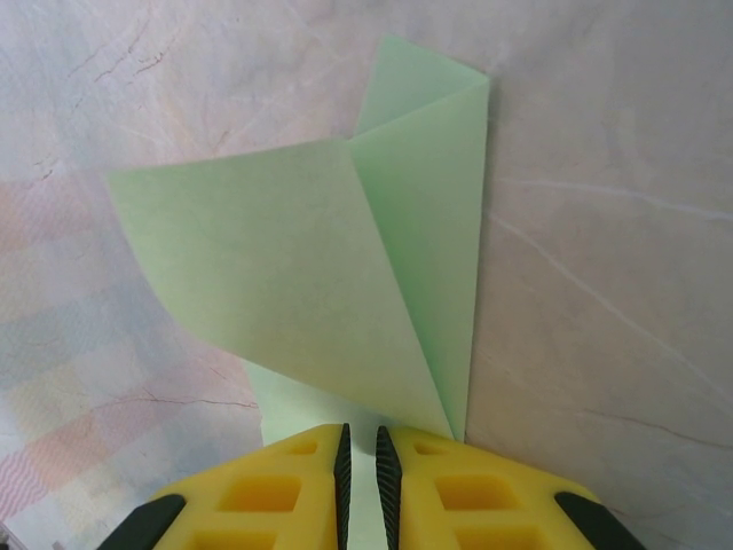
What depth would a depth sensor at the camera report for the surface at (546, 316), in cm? Roughly 6.4 centimeters.
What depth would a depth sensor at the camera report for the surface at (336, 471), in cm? Roughly 7.4 centimeters.
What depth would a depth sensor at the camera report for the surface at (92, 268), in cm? Roughly 14.5 centimeters.
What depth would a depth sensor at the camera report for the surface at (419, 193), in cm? Roughly 6.8 centimeters.
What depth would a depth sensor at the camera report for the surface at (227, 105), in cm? Roughly 8.6 centimeters.
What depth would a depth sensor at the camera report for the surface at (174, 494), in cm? Roughly 6.4 centimeters.
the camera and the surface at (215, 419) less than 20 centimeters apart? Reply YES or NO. YES.
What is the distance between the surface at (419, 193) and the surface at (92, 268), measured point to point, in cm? I'd say 12.4 centimeters.
